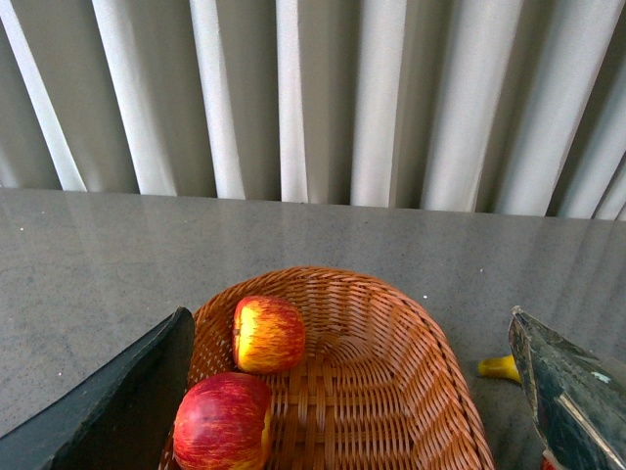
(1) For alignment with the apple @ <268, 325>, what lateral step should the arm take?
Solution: About 0.044 m left.
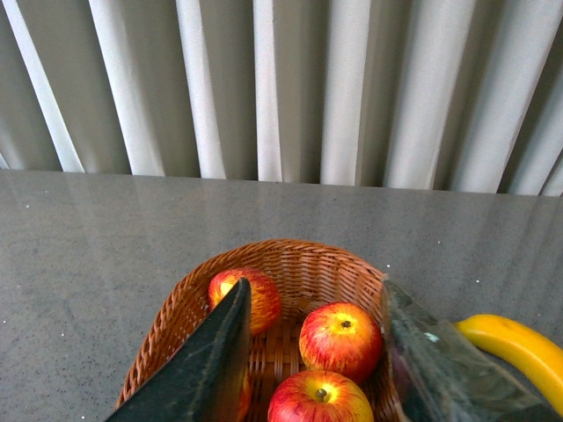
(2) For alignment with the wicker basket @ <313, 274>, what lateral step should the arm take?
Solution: About 0.029 m right.
